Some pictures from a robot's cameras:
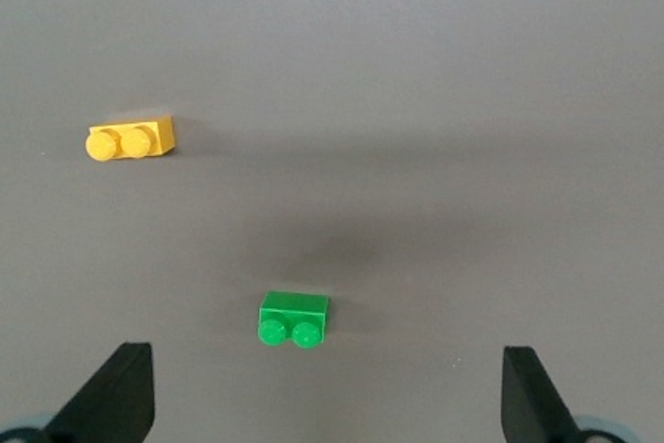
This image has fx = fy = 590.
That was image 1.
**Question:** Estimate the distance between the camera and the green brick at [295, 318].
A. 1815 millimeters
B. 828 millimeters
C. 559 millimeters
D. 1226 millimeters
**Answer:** C

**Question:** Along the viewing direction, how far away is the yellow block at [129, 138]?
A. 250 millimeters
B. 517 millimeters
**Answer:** B

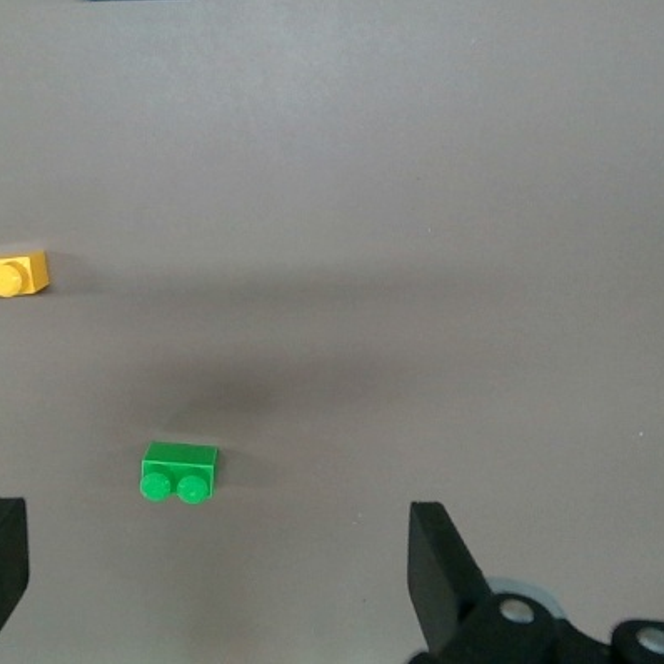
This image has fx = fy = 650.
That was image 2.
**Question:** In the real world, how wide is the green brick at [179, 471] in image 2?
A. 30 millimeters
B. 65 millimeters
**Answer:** B

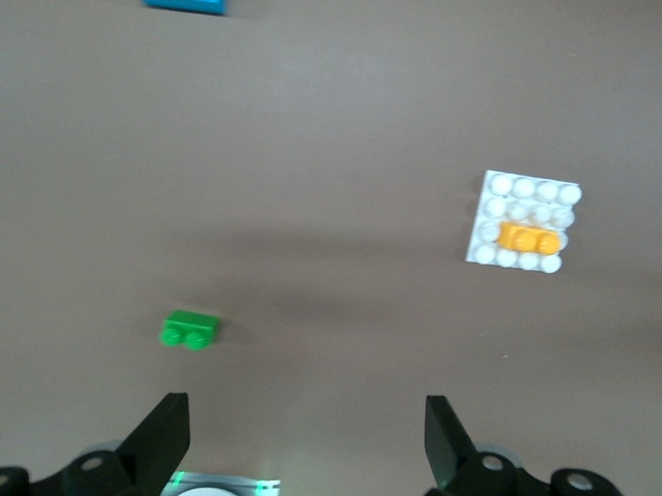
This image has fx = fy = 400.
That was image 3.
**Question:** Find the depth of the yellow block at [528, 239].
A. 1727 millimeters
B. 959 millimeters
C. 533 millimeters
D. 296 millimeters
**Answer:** C

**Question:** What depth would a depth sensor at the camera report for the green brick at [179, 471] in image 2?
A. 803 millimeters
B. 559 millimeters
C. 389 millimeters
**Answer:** B

